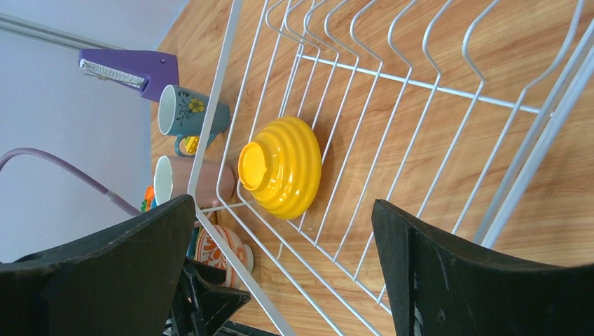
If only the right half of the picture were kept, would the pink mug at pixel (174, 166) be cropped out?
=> Yes
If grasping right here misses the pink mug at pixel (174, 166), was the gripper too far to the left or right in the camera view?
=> Right
